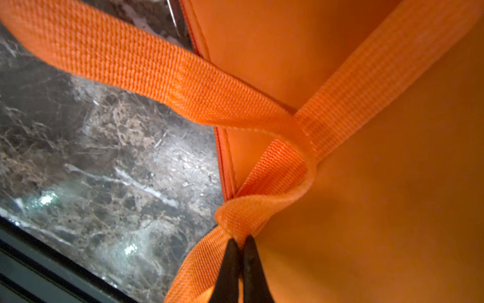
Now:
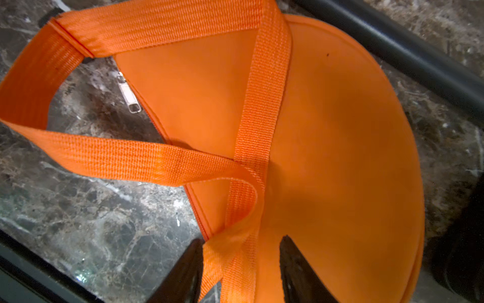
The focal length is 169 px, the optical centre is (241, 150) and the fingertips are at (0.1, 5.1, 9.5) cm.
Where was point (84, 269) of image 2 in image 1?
[136, 283]
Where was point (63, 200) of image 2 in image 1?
[99, 208]
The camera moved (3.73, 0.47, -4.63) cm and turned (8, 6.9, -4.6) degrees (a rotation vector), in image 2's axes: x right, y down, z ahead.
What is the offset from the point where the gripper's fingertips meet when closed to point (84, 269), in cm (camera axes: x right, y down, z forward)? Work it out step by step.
In image 1: (136, 283)
Lens distortion: small
With the camera's turn undone = (136, 283) rotated by (-8, -6.9, 4.6) degrees = (73, 331)
Shift in y = 331 - 269 = 62 px
Pixels from centre = 331 - 150 = 181 px
Depth = (focal length * move down - pixels from centre * move ahead) / shift = (169 * 0.47 - 181 * (-4.63)) / 62 = (79.43 - (-838.03)) / 62 = 917.46 / 62 = 14.8 cm
Right of the camera: about -13.7 cm
Down from the camera: about 9.7 cm
From the fingertips = (right, down, depth) - fingertips = (-13.7, 9.7, 14.8) - (0.1, 5.1, 9.5) = (-13.8, 4.6, 5.3) cm
Is that point where the fingertips would close? no
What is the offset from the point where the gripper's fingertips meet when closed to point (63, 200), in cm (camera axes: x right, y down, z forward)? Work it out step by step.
In image 1: (99, 208)
Lens distortion: small
With the camera's turn undone = (99, 208) rotated by (-8, -6.9, 4.6) degrees = (43, 230)
Shift in y = 230 - 200 = 30 px
Pixels from centre = 230 - 150 = 80 px
Depth = (focal length * move down - pixels from centre * move ahead) / shift = (169 * 0.47 - 80 * (-4.63)) / 30 = (79.43 - (-370.4)) / 30 = 449.83 / 30 = 15.0 cm
Right of the camera: about -15.8 cm
Down from the camera: about 4.1 cm
From the fingertips = (right, down, depth) - fingertips = (-15.8, 4.1, 15.0) - (0.1, 5.1, 9.5) = (-15.9, -1.0, 5.5) cm
Is that point where the fingertips would close? no
